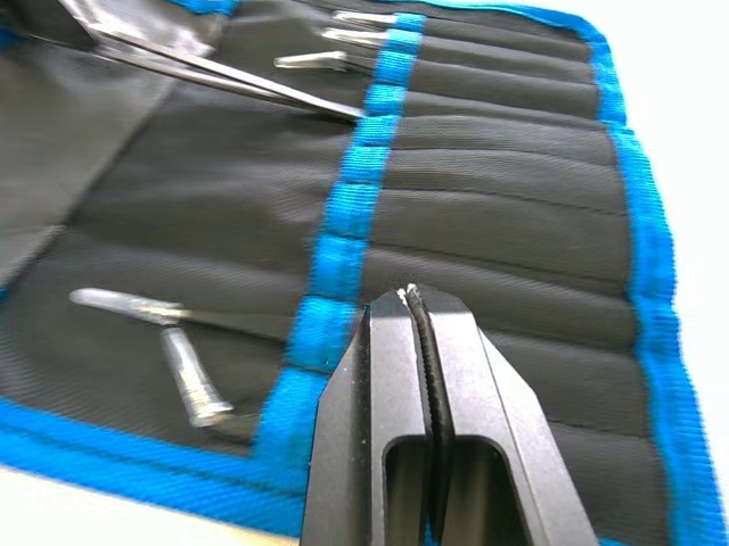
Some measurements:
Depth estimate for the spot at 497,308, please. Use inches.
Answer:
Approx. 4.4 in.
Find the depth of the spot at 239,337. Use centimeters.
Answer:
Approx. 10.8 cm.
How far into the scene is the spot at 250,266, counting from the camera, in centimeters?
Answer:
Approx. 12.0 cm.
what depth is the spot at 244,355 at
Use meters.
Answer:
Approx. 0.106 m.
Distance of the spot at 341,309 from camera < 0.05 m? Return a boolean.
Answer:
False
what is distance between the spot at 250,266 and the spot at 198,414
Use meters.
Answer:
Approx. 0.040 m.
